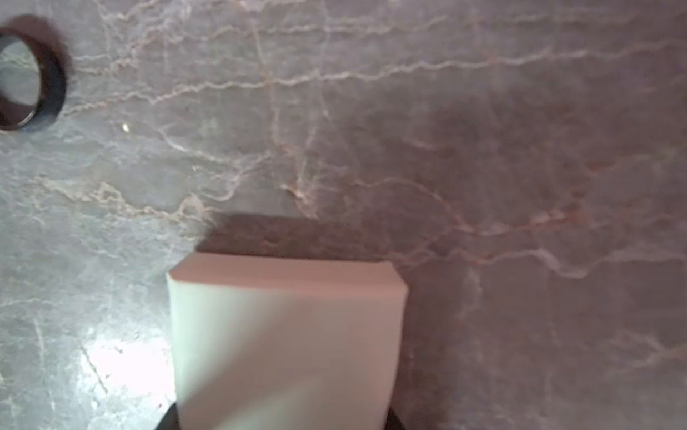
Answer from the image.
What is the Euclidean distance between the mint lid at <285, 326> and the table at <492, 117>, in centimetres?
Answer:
6.4 cm
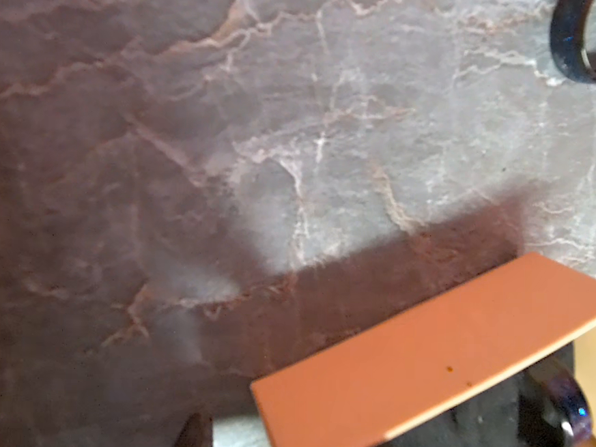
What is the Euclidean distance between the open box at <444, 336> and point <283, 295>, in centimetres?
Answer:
3.4 cm
